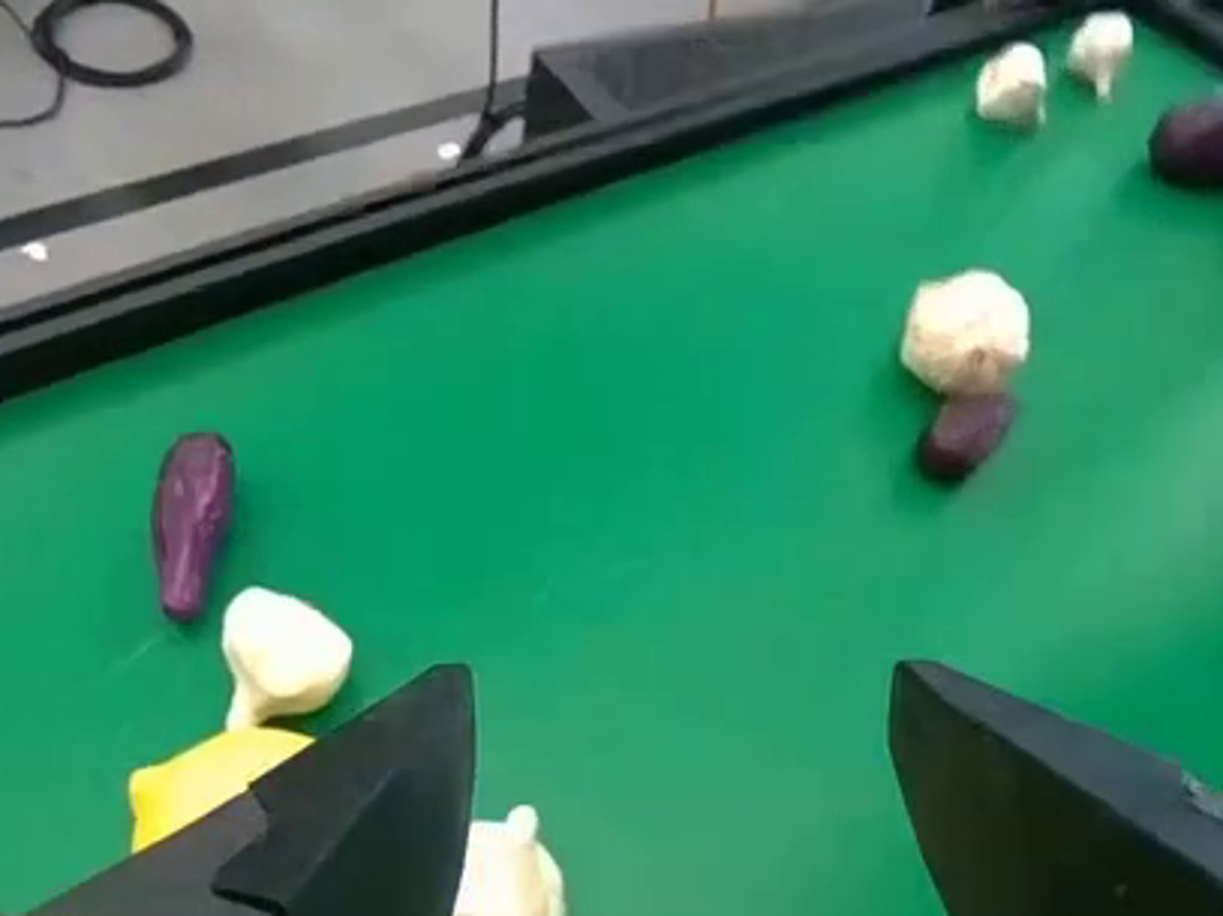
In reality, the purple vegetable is 21 millimetres wide.
